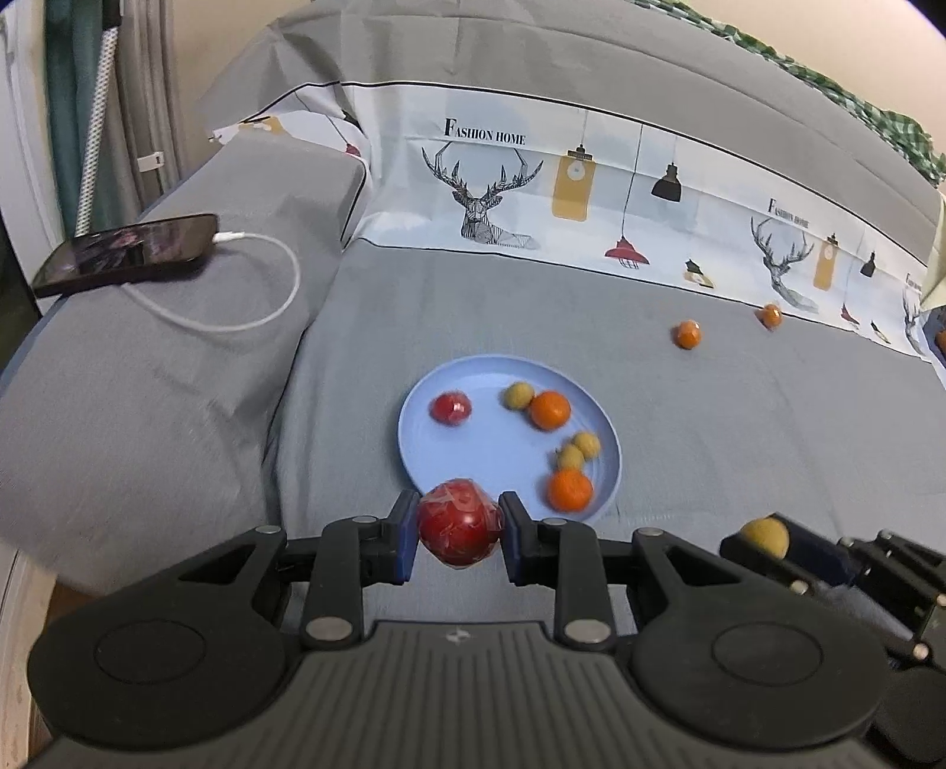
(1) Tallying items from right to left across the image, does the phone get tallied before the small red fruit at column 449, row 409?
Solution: no
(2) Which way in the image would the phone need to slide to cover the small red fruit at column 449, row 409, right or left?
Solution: right
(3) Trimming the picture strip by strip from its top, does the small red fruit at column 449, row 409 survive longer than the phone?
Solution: yes
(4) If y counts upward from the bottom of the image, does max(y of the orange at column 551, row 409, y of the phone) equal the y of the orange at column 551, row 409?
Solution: no
